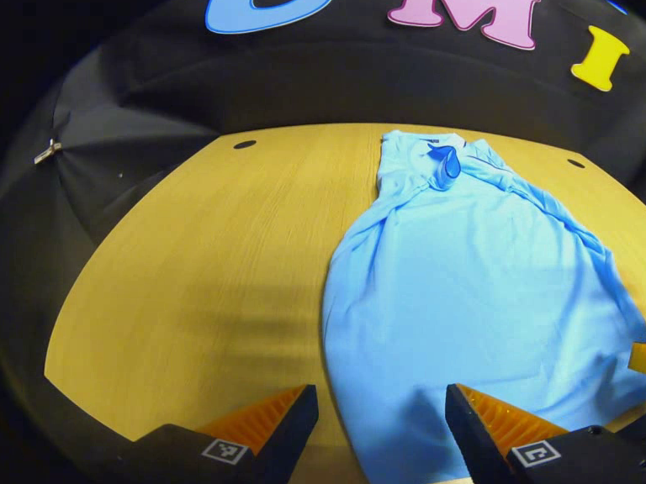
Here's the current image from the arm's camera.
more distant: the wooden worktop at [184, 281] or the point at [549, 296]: wooden worktop at [184, 281]
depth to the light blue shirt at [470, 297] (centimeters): 19
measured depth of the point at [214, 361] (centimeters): 18
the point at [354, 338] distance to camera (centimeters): 18
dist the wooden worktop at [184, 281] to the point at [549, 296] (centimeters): 35
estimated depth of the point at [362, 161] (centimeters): 42
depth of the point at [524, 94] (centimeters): 44
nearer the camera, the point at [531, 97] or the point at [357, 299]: point at [357, 299]
